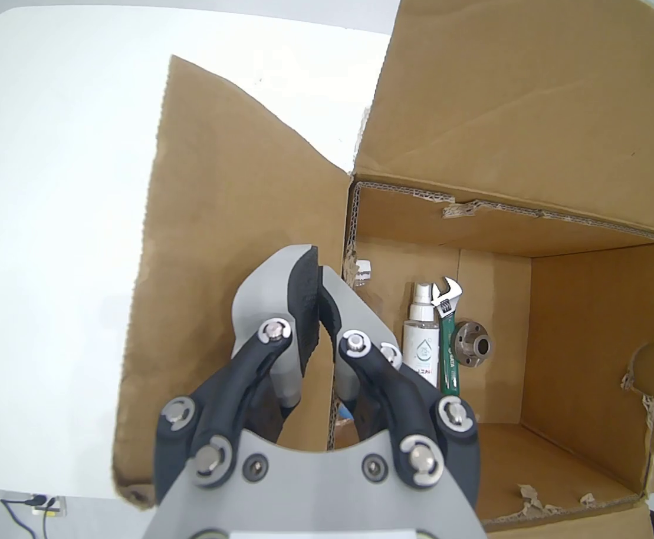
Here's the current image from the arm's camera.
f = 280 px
The distance from the camera to pixel (x=597, y=96) is 147 millimeters.
Pixel (x=55, y=373) sits 286 millimeters from the camera.
Of pixel (x=554, y=118) and pixel (x=36, y=157), the one in front from the camera's view is pixel (x=554, y=118).
From the lens, pixel (x=454, y=260) is about 366 millimeters away.
